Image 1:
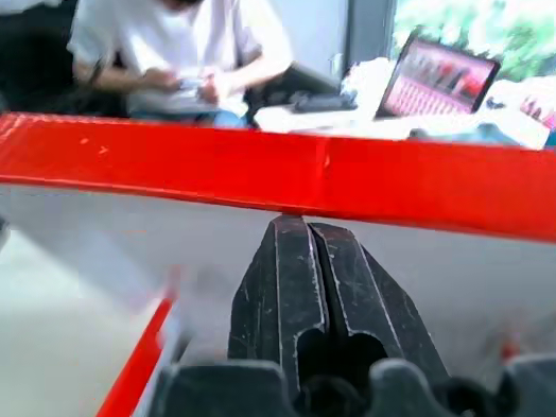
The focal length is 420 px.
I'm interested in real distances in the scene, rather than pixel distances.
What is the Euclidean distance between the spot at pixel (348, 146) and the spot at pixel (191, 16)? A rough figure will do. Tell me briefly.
About 1.17 meters apart.
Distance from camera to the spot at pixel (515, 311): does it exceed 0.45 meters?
No.
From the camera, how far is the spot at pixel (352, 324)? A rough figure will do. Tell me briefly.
Somewhere near 0.06 meters.
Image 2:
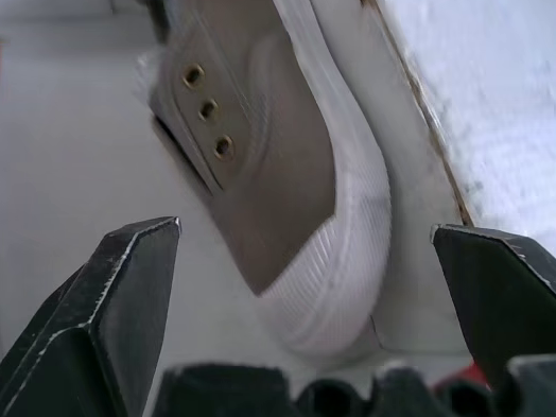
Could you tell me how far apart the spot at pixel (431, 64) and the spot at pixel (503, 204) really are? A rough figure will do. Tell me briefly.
Around 0.05 meters.
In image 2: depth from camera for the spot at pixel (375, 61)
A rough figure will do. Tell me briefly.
Roughly 0.13 meters from the viewpoint.
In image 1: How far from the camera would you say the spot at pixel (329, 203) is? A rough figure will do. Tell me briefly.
It's about 0.11 meters away.
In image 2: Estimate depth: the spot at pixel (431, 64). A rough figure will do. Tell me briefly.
That's 0.12 meters.
